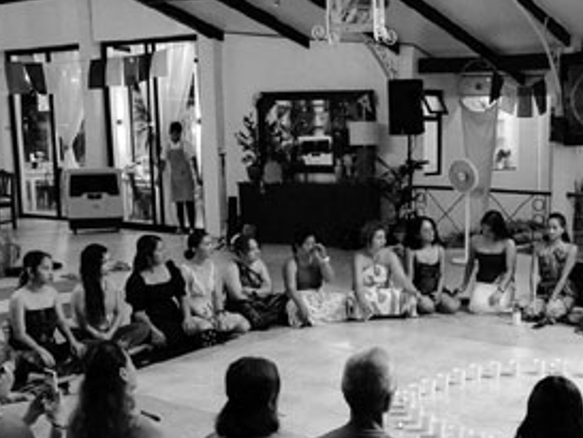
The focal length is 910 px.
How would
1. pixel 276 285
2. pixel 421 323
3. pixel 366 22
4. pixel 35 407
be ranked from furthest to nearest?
pixel 276 285, pixel 421 323, pixel 366 22, pixel 35 407

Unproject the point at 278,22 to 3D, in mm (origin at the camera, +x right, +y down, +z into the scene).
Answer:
(-148, -2664, 12834)

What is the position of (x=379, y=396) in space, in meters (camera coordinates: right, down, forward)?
(0.27, 0.54, 2.75)

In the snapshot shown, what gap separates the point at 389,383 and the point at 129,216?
12855 mm

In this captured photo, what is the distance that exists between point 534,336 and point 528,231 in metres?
5.42

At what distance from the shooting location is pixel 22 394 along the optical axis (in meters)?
5.61

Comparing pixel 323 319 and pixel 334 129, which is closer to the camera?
pixel 323 319

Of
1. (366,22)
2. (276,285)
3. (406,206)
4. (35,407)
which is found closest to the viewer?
(35,407)

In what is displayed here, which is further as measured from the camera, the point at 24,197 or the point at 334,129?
the point at 24,197

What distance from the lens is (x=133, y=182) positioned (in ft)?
49.5

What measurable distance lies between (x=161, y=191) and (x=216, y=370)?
8.74 m

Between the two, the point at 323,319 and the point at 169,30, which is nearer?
the point at 323,319

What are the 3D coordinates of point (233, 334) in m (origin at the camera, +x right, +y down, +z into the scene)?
(-0.44, 0.89, 7.08)

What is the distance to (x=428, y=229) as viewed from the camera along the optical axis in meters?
7.93

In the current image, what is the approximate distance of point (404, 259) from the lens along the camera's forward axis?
7932 mm

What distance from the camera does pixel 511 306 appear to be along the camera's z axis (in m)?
7.76

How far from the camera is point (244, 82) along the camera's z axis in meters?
13.8

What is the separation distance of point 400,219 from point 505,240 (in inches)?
174

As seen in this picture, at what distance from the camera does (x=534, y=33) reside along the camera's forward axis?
11.0m

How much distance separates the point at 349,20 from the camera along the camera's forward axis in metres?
4.80

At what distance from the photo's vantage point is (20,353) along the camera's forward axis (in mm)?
5922

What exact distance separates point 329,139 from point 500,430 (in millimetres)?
8761

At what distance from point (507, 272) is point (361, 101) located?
221 inches
